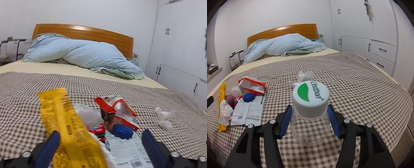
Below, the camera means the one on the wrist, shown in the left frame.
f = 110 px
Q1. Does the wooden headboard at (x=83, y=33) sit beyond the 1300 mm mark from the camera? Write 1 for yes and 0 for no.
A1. 1

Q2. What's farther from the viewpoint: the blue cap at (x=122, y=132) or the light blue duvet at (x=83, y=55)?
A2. light blue duvet

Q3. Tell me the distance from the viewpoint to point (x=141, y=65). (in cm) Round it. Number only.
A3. 220

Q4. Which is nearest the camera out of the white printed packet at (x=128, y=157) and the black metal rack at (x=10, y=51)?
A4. white printed packet

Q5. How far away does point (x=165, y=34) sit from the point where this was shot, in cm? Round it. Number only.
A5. 171

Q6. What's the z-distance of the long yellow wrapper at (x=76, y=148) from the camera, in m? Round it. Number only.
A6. 0.14

